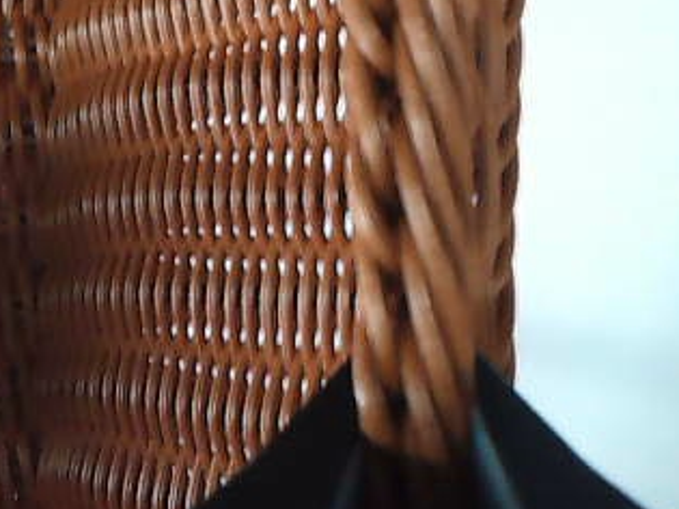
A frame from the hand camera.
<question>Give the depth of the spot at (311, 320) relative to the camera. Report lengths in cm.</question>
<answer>19.0 centimeters</answer>
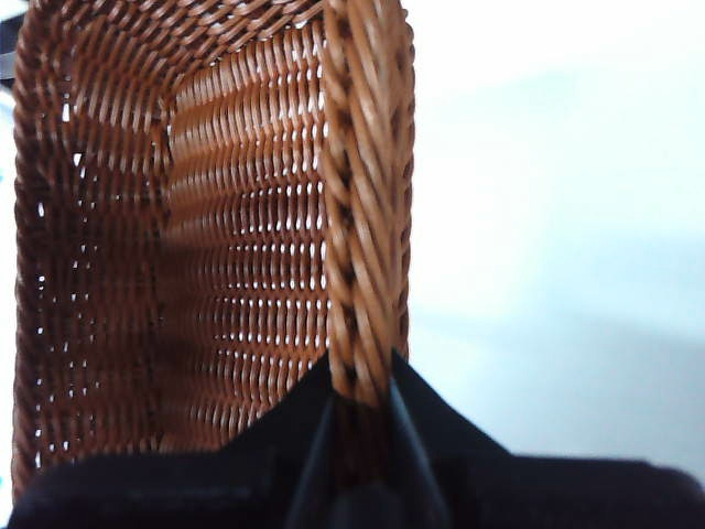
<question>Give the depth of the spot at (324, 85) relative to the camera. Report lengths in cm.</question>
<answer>11.2 centimeters</answer>
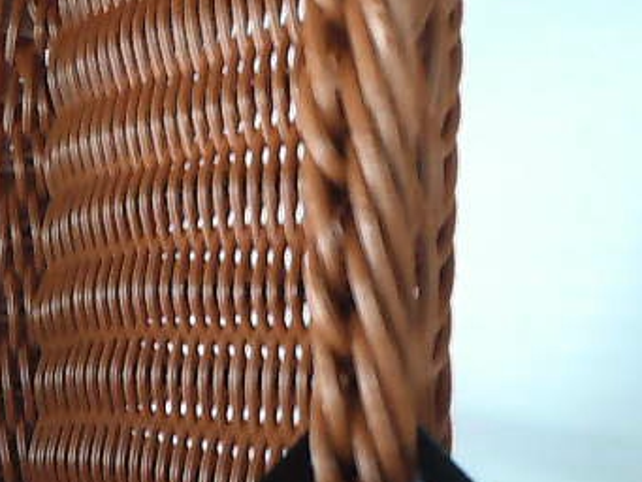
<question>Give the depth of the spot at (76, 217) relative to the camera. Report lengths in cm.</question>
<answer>24.3 centimeters</answer>
